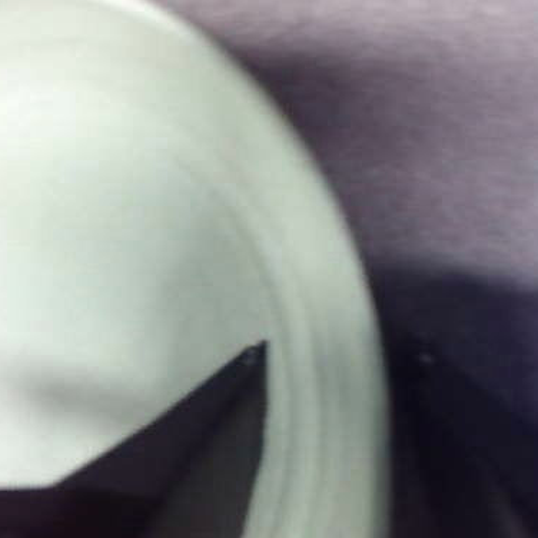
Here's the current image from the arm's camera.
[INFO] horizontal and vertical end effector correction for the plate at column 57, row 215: 69 mm to the left / 19 mm up
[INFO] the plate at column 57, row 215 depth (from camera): 161 mm
